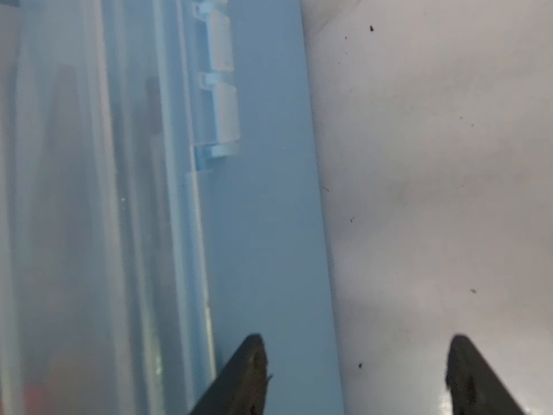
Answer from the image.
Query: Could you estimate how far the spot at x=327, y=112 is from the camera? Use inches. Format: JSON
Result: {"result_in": 5.8}
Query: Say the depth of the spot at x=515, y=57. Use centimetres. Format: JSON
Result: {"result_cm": 10.2}
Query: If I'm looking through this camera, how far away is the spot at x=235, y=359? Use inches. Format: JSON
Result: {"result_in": 3.6}
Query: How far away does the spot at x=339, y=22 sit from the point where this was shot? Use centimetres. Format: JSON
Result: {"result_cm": 13.8}
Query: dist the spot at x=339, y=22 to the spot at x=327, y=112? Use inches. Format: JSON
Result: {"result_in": 1.3}
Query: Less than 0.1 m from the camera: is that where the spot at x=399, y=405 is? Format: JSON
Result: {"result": false}
